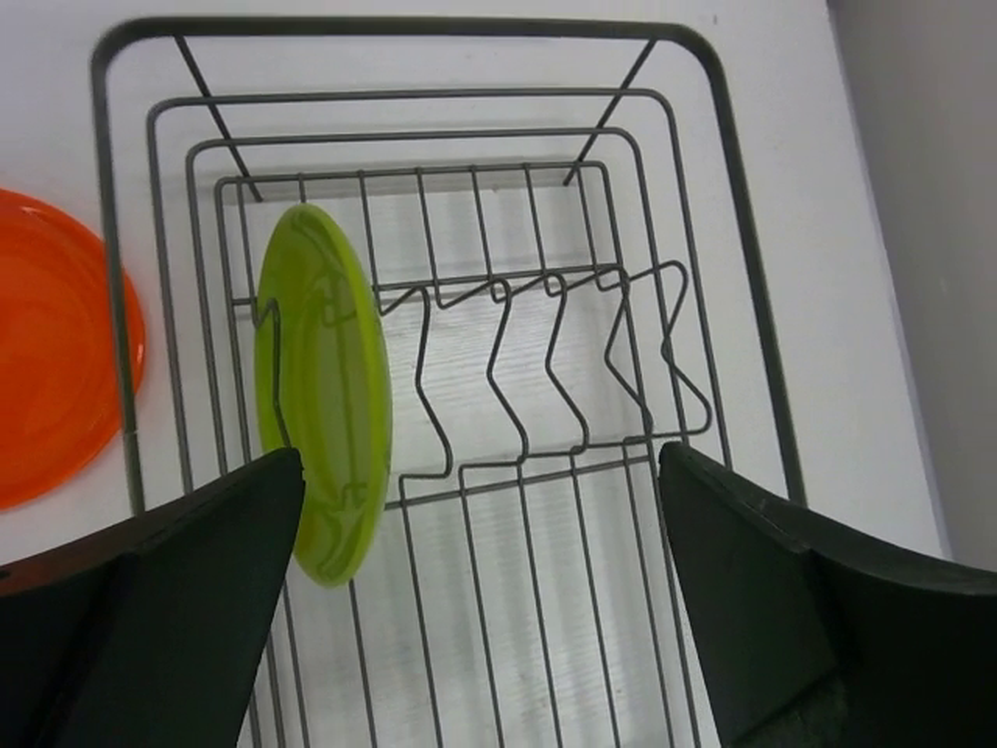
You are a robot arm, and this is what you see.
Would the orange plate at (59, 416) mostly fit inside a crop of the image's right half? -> No
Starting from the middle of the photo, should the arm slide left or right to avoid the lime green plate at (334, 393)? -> Right
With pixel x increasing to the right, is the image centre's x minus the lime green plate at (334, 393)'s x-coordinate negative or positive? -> Positive
